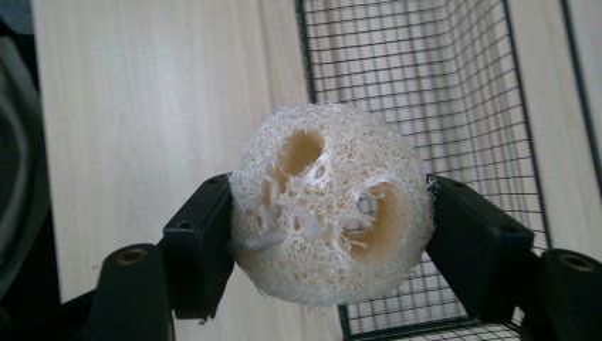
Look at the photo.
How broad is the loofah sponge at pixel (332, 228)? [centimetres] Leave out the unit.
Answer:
5.0
